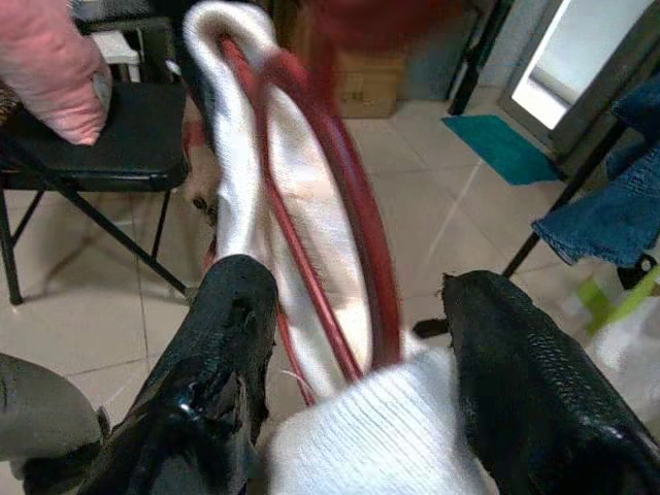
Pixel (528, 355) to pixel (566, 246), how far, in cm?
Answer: 65 centimetres
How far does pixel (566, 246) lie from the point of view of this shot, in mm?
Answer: 630 millimetres
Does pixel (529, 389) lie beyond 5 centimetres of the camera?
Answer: yes
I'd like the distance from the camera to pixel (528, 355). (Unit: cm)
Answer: 7 centimetres
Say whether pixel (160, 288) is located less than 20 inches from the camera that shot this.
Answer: no
